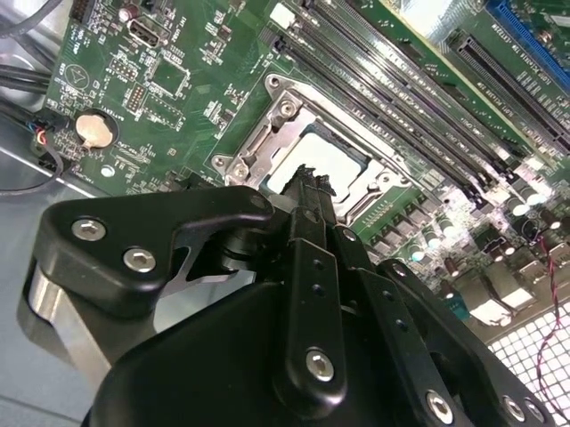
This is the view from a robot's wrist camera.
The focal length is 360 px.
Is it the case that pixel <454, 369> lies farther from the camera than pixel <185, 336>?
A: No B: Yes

B

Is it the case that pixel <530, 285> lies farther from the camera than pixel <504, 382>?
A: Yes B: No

A

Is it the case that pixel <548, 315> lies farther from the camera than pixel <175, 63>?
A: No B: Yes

B

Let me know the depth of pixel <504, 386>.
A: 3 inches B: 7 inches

A

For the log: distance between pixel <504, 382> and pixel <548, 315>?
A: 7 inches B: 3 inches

A

